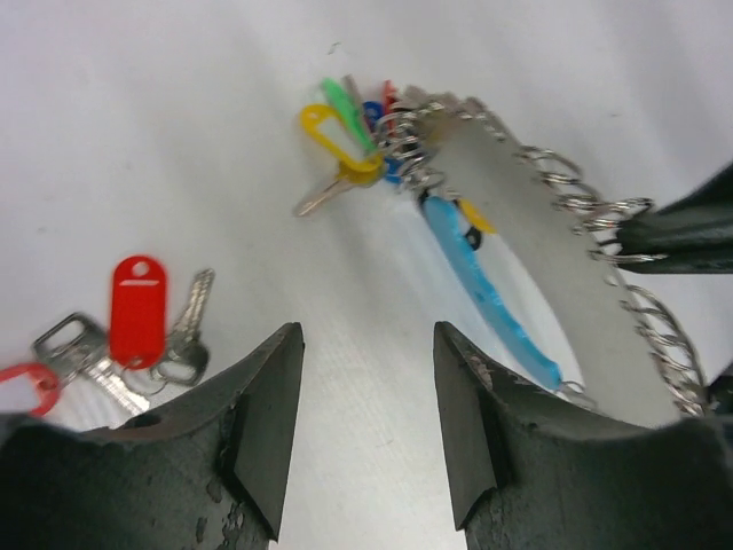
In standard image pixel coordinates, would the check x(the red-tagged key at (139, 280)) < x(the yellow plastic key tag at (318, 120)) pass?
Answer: Yes
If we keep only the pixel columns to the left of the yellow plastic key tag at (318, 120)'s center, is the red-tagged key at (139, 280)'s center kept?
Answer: Yes
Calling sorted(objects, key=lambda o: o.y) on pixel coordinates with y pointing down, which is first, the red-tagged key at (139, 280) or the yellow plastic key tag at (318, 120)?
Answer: The yellow plastic key tag
